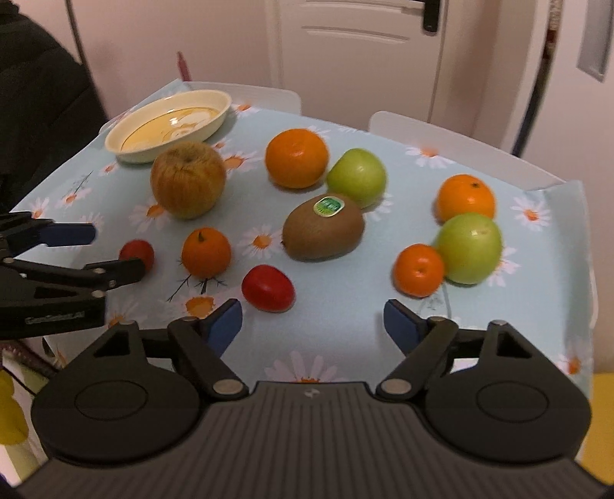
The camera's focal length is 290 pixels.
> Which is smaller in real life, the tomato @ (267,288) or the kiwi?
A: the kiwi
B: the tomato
B
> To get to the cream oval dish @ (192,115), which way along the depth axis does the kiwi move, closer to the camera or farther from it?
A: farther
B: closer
A
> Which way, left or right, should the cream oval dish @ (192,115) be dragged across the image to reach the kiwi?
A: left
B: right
B
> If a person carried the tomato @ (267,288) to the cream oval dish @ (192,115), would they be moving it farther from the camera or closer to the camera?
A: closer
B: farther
B
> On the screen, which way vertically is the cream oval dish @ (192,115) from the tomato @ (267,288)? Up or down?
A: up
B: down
A
